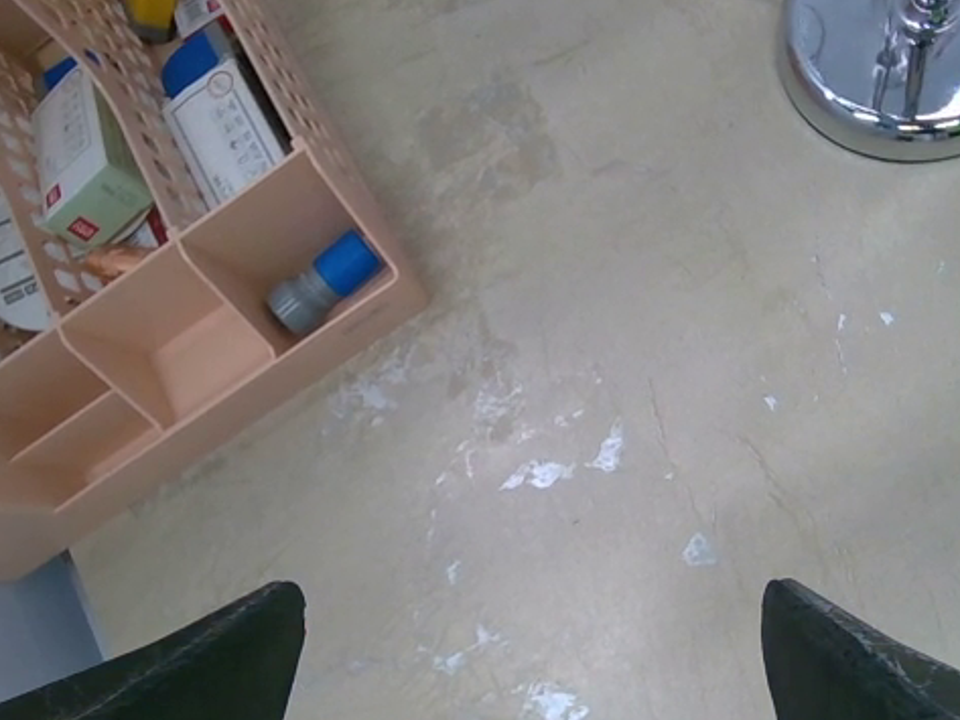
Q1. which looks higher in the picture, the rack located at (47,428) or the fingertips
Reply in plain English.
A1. The rack located at (47,428) is higher in the picture.

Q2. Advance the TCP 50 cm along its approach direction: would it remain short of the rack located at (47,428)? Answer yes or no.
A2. No

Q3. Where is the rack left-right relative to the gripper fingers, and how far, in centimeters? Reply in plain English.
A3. 29.7 cm left to line up with the rack.

